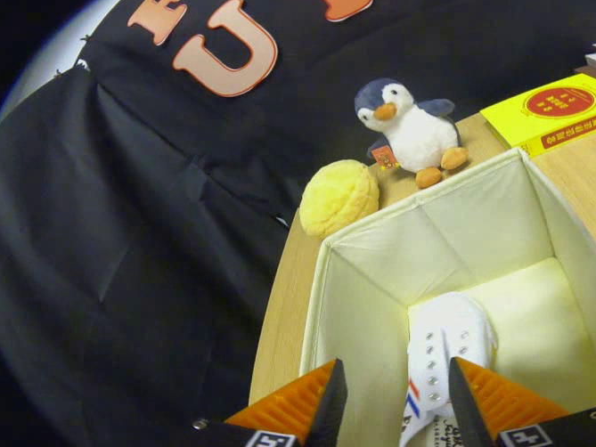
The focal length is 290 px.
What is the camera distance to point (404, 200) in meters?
0.215

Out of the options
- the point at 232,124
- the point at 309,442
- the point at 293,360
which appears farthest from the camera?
the point at 232,124

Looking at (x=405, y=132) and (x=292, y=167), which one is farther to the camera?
(x=292, y=167)

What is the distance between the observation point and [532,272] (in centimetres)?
22.4

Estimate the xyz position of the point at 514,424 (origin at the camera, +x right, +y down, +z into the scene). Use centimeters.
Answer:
(6.4, 7.8, 5.4)

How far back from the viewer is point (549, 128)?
0.954 feet

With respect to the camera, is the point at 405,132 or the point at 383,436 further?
the point at 405,132

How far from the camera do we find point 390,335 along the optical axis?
26.3 centimetres

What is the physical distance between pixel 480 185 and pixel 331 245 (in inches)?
5.69

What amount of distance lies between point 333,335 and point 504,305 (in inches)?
7.14

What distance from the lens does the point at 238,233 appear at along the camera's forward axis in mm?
1048

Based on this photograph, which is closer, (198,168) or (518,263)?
(518,263)

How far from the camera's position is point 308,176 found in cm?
95.0

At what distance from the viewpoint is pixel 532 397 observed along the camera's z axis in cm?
6.4

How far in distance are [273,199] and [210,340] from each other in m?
0.582

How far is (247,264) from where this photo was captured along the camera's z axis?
3.354ft

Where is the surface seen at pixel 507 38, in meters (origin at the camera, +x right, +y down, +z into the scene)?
(0.406, -0.508, 0.404)

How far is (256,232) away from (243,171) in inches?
10.16

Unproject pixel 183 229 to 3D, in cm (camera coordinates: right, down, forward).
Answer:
(-39.9, 1.5, 95.8)

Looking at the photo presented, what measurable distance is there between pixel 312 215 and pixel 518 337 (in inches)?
15.83

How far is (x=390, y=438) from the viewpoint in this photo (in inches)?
6.99

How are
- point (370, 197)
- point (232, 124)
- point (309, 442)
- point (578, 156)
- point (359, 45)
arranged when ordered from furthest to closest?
point (232, 124) → point (359, 45) → point (370, 197) → point (578, 156) → point (309, 442)

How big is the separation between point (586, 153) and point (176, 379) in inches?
41.33
